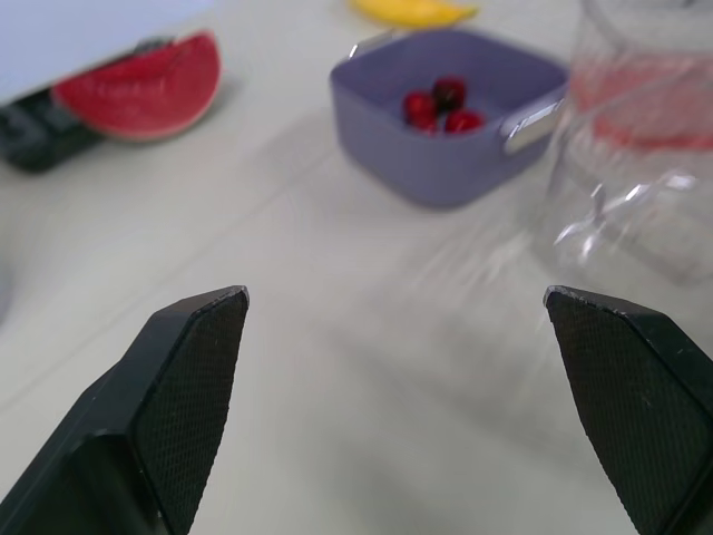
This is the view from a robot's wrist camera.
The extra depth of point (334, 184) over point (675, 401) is 27 cm.
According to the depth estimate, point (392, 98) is 38 cm from the camera.
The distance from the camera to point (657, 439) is 6 cm.
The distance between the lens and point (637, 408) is 7 cm.
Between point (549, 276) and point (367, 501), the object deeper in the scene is point (549, 276).
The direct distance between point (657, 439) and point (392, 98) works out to 36 cm.
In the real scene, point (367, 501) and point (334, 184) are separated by 22 cm, point to point.
